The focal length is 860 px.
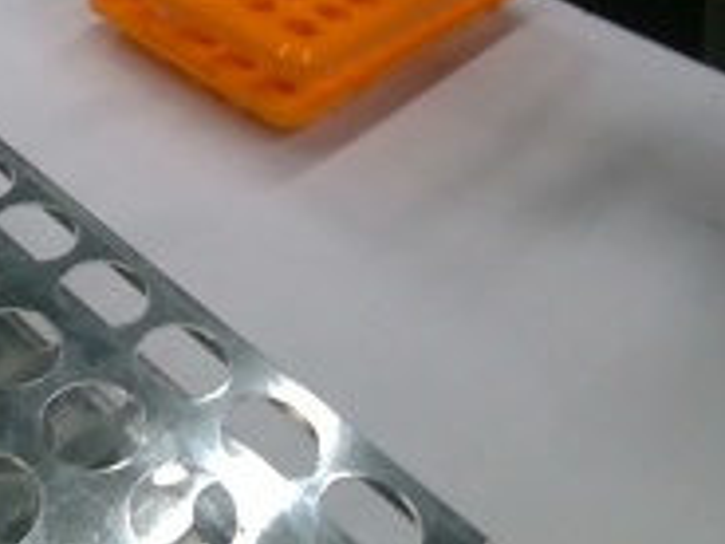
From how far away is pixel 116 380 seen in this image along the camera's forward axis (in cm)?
16.1

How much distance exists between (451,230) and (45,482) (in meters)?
0.230

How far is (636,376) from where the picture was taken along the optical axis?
0.316 metres

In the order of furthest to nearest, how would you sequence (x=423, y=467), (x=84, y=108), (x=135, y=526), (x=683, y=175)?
1. (x=683, y=175)
2. (x=84, y=108)
3. (x=423, y=467)
4. (x=135, y=526)

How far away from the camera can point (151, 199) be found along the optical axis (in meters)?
0.311

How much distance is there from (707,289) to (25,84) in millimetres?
291

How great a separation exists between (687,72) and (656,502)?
312 millimetres

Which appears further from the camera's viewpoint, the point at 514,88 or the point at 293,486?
the point at 514,88

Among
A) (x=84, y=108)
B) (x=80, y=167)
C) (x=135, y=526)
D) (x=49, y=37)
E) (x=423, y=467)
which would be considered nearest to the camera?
(x=135, y=526)

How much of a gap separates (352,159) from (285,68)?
55mm

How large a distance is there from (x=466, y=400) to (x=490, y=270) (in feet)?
0.223

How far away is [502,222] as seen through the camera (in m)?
0.360

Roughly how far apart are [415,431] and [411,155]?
14.6 centimetres

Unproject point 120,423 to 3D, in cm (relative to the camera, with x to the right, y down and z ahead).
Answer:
(-4.4, 2.8, 15.5)

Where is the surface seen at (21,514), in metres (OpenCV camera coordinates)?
(-0.056, 0.040, 0.137)

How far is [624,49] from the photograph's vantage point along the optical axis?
508 millimetres

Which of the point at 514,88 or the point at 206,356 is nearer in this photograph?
the point at 206,356

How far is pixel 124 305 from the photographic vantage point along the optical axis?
0.267m

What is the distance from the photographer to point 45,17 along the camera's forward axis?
0.381 meters

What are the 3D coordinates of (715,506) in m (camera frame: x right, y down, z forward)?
(0.106, 0.071, 0.284)

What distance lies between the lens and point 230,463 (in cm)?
15.6

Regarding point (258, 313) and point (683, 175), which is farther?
point (683, 175)

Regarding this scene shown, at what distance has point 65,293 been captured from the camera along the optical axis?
17.4cm
